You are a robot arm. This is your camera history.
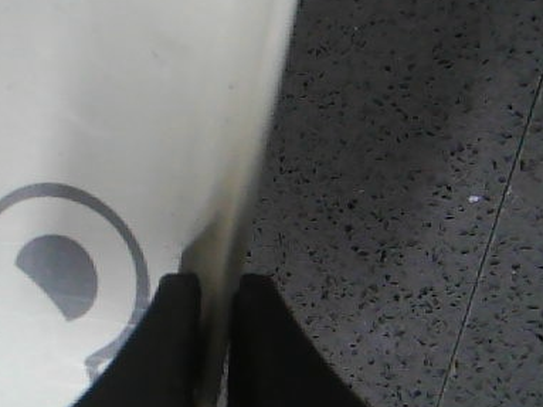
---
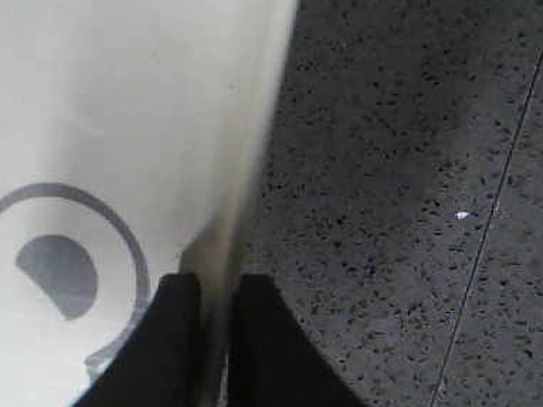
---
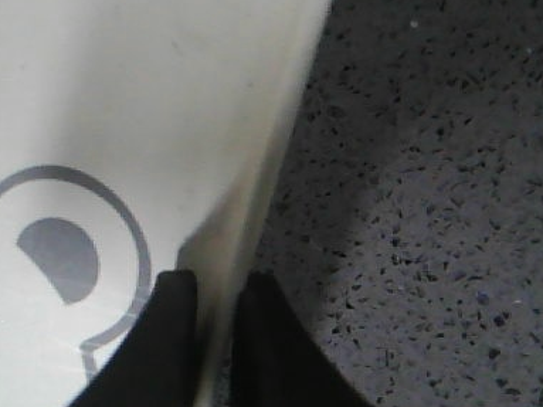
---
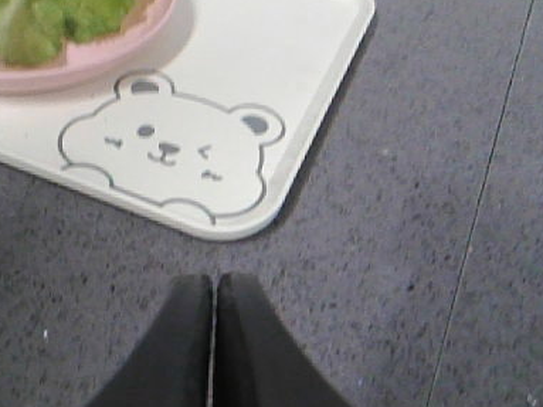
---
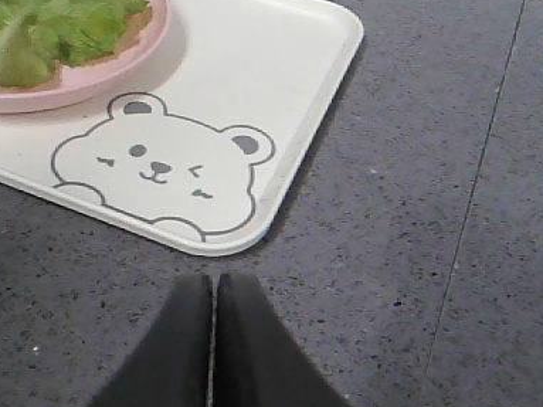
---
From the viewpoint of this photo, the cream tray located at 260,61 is 47.3 centimeters away.
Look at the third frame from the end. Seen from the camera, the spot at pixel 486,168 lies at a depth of 16.6 centimeters.
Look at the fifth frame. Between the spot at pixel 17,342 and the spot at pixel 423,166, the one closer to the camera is the spot at pixel 17,342.
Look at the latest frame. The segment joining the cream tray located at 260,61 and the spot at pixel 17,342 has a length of 25.6 centimeters.
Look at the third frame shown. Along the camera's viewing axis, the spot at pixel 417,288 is 17.2 centimeters out.
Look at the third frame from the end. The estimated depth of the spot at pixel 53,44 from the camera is 15.9 centimeters.
